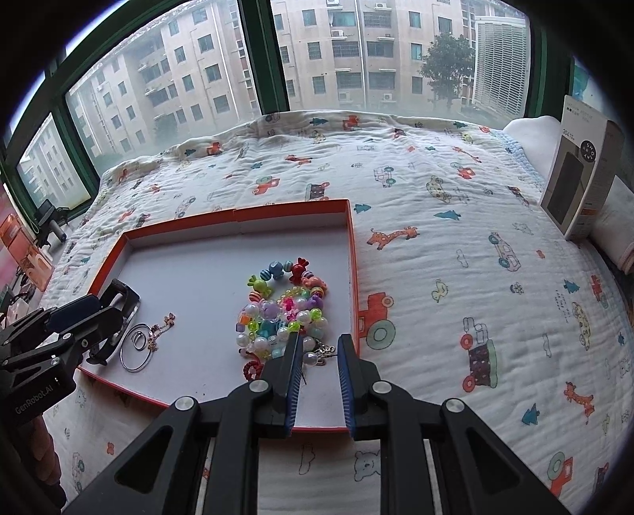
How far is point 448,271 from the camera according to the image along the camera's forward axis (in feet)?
0.612

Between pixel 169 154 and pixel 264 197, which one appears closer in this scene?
pixel 264 197

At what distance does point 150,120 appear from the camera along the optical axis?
0.385m

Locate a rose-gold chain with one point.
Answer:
[161, 329]

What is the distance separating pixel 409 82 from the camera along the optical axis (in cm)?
34.4

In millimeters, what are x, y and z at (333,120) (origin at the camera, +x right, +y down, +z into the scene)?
(28, -282, 383)

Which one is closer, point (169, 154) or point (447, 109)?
point (447, 109)

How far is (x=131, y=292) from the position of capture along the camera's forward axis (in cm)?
19.3

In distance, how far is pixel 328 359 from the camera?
0.509 ft

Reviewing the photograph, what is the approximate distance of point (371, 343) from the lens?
0.525 ft

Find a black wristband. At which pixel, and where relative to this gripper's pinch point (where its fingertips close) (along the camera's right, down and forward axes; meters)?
(125, 303), offset (-0.190, -0.008, 0.054)

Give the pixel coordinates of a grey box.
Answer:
[583,166]

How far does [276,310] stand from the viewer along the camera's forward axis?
166 mm

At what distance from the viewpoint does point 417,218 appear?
0.763 ft

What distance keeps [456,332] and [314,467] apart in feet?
0.433

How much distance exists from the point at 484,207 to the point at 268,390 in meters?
0.292

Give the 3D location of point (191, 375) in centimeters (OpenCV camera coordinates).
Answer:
(-9.6, 7.7, 15.6)

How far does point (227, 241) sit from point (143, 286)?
0.112 meters

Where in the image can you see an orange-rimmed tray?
(348, 238)

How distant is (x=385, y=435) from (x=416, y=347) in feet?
0.333

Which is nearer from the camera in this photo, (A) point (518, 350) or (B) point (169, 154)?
(A) point (518, 350)
